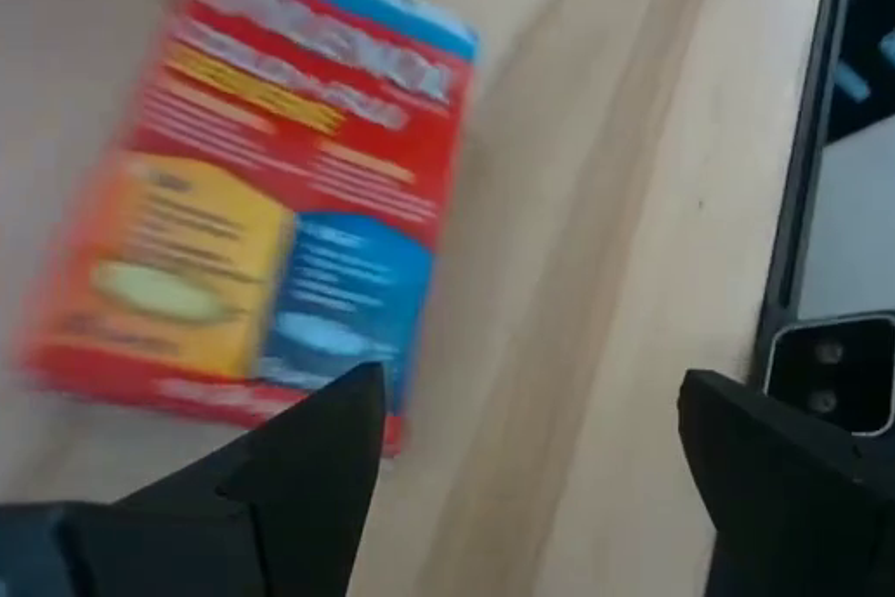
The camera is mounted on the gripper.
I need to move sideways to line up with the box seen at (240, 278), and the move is 2.7 in to the left.
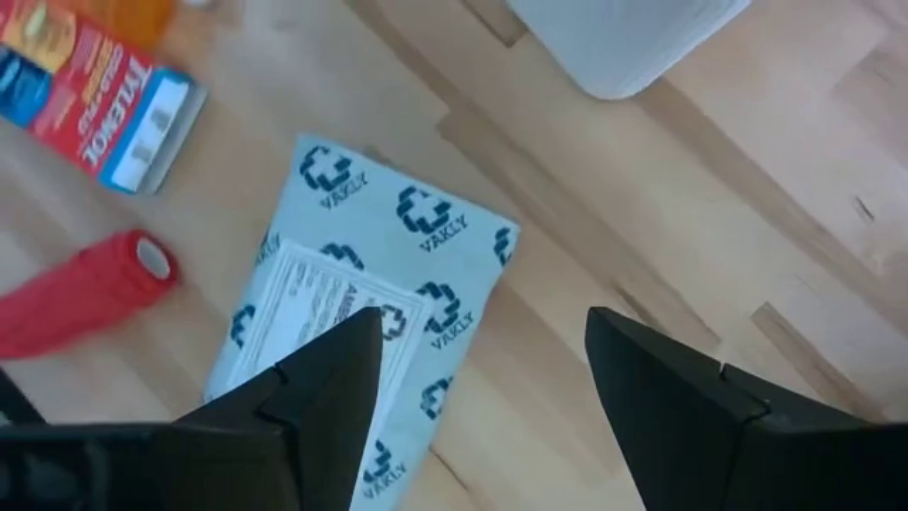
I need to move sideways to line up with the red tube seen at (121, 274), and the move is 7.4 in to the left.
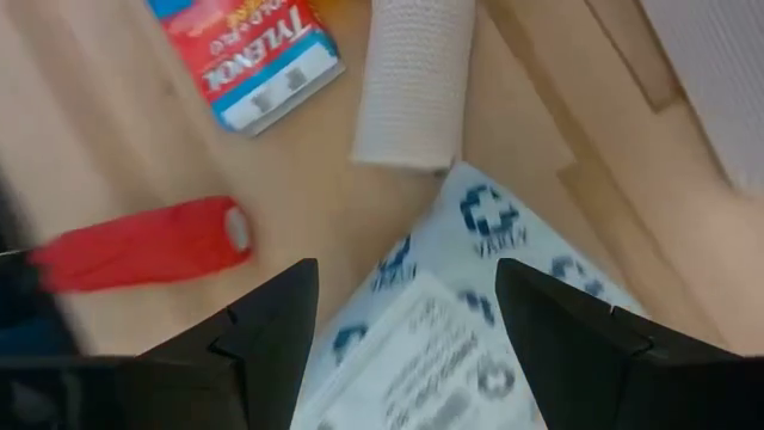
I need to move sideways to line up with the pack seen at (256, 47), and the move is 3.0 in to the left.
